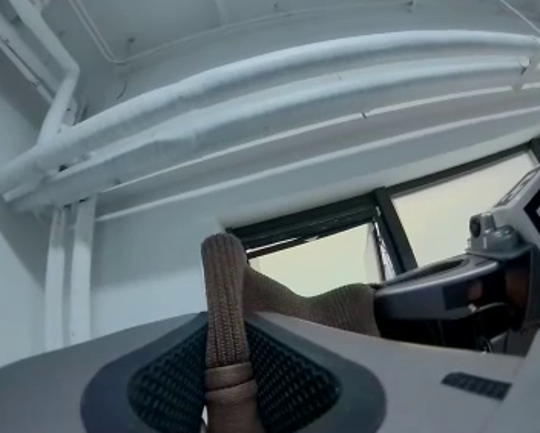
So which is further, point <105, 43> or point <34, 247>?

When point <105, 43> and point <34, 247> are compared by camera distance, the farther is point <105, 43>.

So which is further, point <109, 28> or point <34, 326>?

When point <109, 28> and point <34, 326> are compared by camera distance, the farther is point <109, 28>.

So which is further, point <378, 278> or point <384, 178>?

When point <378, 278> and point <384, 178> are compared by camera distance, the farther is point <378, 278>.

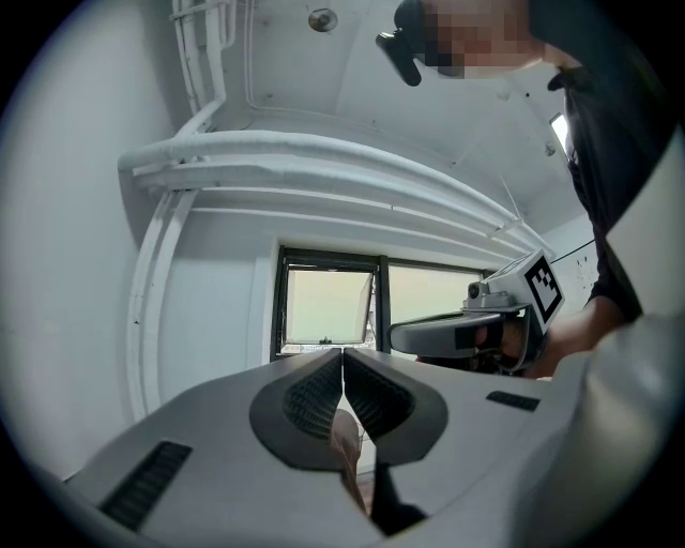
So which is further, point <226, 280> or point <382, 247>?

When point <226, 280> and point <382, 247> are compared by camera distance, the farther is point <382, 247>.

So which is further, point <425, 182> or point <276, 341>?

When point <425, 182> and point <276, 341> are compared by camera distance, the farther is point <276, 341>.

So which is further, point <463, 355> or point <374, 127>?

When point <463, 355> and point <374, 127> are compared by camera distance, the farther is point <374, 127>.

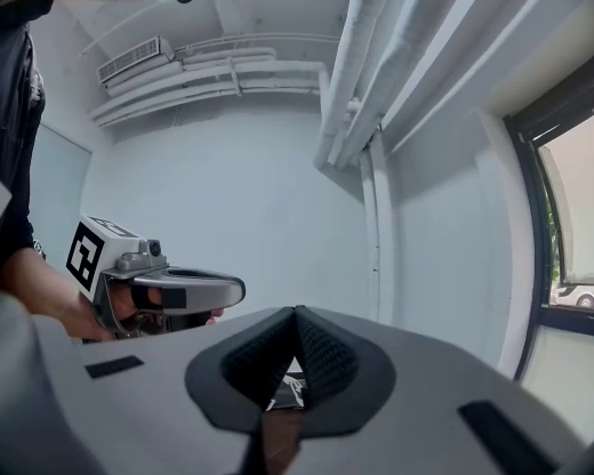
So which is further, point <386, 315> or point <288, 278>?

When point <386, 315> and point <288, 278> are compared by camera distance, the farther is point <288, 278>.

